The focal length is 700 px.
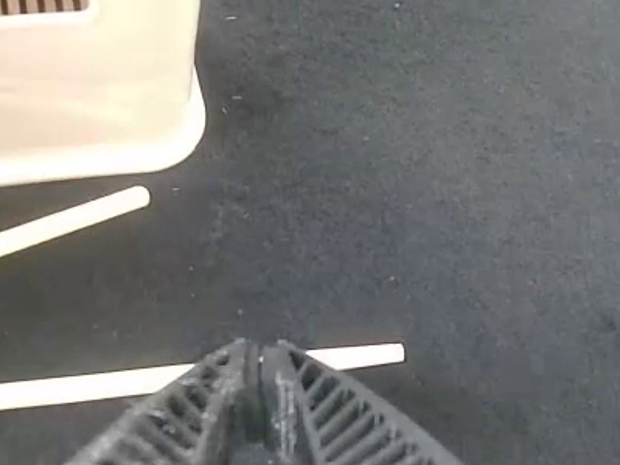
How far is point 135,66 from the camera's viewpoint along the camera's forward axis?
0.162m

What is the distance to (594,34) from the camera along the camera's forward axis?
24.3 centimetres

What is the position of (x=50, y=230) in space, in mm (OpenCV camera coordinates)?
(-65, 0, 180)

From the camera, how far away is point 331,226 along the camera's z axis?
0.193 meters

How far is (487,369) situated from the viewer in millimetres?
182

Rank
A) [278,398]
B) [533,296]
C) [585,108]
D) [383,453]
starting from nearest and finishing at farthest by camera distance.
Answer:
[383,453] < [278,398] < [533,296] < [585,108]

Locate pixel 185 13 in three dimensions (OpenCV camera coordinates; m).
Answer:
(-0.027, -0.047, 0.154)

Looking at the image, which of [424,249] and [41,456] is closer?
[41,456]

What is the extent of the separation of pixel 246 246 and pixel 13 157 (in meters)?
0.061

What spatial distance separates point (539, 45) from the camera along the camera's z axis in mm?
236

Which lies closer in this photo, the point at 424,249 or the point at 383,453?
the point at 383,453

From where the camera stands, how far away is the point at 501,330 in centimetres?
18.8

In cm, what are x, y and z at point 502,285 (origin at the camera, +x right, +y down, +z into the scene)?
(5.3, 1.5, 19.4)

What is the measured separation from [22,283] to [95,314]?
0.019 metres

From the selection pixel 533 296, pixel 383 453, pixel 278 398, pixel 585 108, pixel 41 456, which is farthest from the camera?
pixel 585 108

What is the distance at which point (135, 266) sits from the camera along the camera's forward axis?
17.9 cm

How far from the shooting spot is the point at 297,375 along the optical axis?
0.122 metres

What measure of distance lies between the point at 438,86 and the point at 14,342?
142 millimetres

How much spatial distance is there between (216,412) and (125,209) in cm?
8.9

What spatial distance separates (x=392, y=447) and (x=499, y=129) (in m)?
0.141

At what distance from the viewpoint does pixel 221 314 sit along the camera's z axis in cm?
17.7

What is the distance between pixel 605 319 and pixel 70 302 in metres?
0.142

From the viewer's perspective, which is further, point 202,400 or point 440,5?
point 440,5
